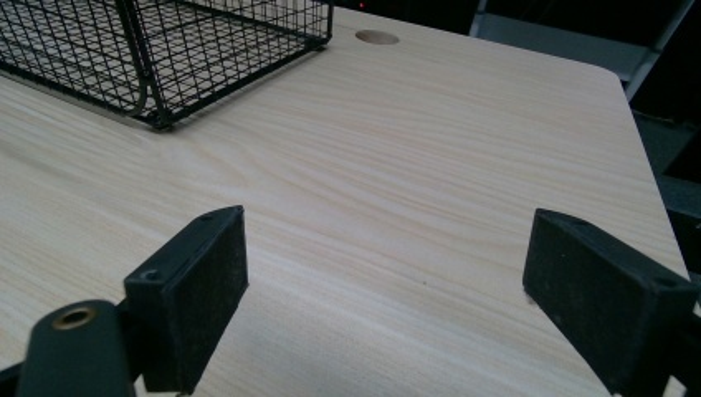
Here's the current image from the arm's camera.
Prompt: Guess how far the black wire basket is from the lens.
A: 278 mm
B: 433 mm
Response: A

